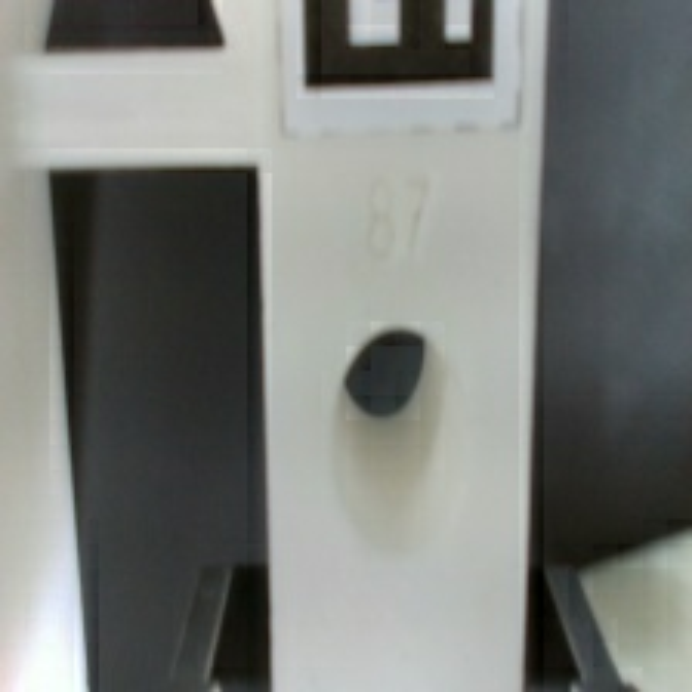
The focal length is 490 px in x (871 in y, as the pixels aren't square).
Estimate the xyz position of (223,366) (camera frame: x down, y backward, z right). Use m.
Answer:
(0.004, -0.142, -0.037)

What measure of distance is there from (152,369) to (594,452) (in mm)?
131

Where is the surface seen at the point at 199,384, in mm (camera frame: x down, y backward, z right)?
(7, -142, -44)

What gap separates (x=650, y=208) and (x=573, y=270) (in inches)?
0.90

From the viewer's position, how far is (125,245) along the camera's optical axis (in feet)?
0.45

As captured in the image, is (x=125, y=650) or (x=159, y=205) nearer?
(x=159, y=205)

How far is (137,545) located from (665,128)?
0.17m

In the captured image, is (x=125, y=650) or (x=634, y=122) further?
(x=125, y=650)

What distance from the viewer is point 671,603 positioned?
154mm

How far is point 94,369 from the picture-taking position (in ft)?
0.46

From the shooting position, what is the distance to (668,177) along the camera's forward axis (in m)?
0.14

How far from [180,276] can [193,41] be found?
0.04 m

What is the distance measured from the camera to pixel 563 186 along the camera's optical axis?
0.14 meters

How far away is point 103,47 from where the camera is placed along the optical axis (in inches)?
5.06

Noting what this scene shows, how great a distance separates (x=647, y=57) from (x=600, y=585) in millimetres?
88

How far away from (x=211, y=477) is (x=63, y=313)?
0.05 meters

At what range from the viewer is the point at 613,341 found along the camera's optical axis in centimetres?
14.2

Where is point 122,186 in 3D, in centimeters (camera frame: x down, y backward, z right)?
(-2.4, -13.4, -6.2)

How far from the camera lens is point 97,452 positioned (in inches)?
5.71

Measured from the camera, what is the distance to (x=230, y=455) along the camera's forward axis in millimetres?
146
